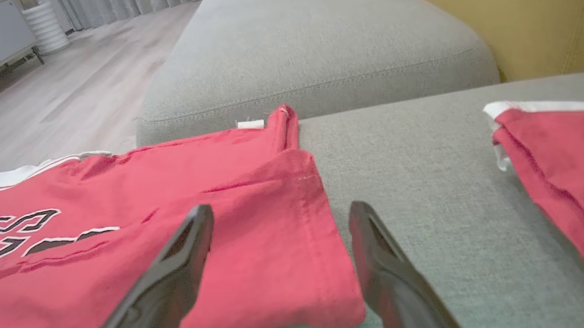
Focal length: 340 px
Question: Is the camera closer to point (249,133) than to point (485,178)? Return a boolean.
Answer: False

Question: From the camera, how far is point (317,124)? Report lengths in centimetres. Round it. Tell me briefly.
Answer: It's roughly 32 cm from the lens.

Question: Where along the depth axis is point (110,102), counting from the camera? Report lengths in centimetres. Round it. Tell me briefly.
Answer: It's 155 cm away.

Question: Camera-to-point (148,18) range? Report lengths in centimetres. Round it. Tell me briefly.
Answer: Close to 309 cm.

